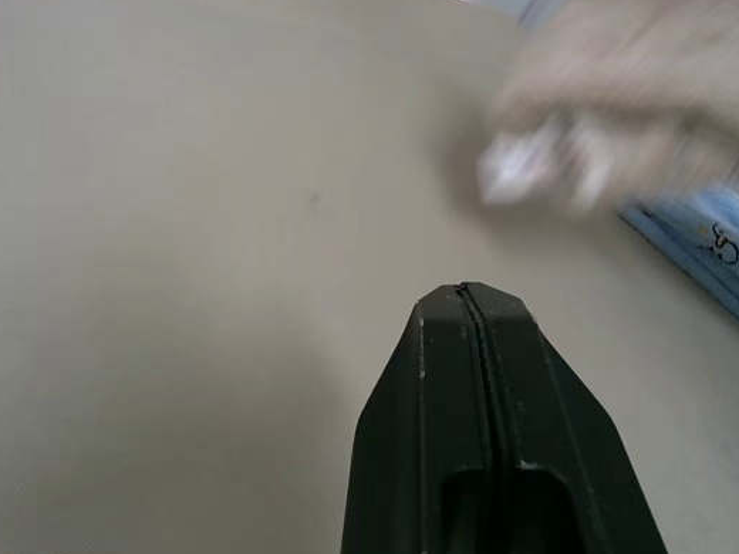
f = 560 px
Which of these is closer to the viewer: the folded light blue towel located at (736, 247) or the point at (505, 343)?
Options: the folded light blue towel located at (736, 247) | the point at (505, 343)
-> the point at (505, 343)
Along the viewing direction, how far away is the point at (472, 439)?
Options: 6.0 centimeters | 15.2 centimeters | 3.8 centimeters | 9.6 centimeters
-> 6.0 centimeters
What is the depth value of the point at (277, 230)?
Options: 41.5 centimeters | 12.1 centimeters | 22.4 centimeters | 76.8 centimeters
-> 22.4 centimeters
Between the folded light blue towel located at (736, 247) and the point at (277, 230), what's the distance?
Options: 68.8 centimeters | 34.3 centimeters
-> 34.3 centimeters
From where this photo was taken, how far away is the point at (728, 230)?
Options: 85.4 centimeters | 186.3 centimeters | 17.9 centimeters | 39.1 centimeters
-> 39.1 centimeters
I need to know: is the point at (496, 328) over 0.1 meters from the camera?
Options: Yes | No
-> No
